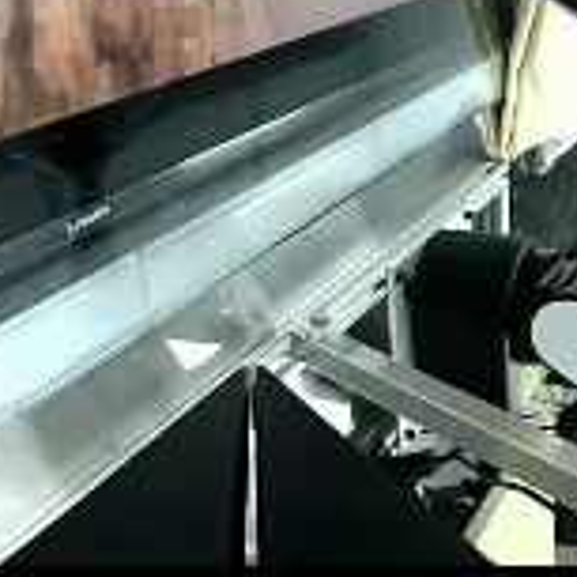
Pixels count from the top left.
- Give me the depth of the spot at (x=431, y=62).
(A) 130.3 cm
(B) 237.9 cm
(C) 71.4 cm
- (C)
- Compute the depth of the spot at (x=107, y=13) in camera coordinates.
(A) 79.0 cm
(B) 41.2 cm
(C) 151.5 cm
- (B)
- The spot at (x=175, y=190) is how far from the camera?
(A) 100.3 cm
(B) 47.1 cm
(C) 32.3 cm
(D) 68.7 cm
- (B)
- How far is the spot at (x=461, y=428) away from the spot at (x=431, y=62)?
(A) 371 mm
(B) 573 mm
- (A)
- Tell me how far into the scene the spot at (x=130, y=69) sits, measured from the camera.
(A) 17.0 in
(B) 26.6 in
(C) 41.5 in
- (A)
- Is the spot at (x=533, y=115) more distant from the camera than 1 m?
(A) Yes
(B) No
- (B)
